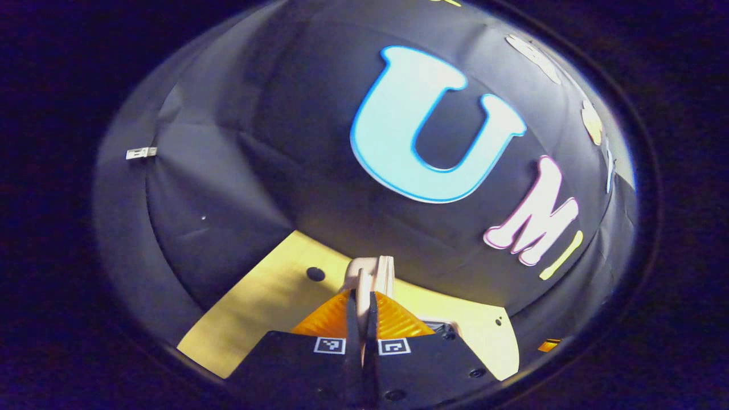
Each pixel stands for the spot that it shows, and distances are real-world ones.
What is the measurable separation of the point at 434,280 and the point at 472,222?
0.29 metres

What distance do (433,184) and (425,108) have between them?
0.16m

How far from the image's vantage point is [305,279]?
0.45 metres

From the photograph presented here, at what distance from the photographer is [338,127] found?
12.38 inches

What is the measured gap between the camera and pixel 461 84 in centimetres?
21.5

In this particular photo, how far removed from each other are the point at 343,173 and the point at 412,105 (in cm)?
20.4

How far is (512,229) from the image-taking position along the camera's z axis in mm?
369

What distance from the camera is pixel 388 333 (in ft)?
0.24

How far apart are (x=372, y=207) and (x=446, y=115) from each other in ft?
0.86

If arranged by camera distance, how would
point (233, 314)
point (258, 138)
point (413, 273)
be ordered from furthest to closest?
point (413, 273) → point (258, 138) → point (233, 314)

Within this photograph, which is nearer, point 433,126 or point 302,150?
point 433,126

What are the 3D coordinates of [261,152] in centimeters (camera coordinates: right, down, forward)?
(-26.0, -15.6, 37.4)

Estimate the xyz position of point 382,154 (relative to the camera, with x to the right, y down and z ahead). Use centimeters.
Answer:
(2.5, -10.8, 31.1)

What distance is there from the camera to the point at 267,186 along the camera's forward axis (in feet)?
1.43

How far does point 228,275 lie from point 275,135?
17.72 inches

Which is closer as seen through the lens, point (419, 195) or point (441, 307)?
point (419, 195)

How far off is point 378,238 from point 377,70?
1.413ft

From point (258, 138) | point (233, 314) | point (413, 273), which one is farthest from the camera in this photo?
point (413, 273)

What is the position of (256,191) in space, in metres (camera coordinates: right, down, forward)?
(-0.313, -0.057, 0.448)

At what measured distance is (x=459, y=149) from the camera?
11.30 inches

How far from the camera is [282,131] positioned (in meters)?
0.34

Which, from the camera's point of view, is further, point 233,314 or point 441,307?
point 441,307

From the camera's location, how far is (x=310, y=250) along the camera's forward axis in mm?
552
